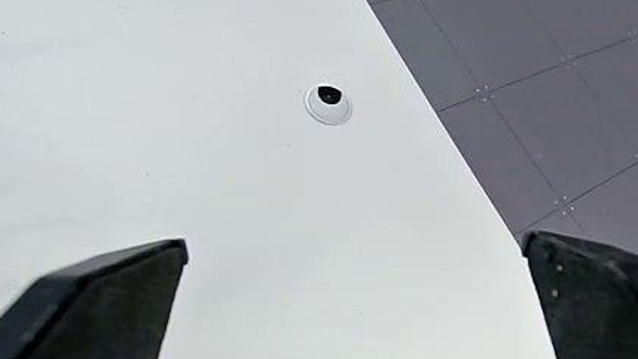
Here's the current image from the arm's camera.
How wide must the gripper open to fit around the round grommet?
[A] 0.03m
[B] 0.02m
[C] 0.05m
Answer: [C]
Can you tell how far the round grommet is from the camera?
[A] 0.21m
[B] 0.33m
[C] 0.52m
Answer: [C]
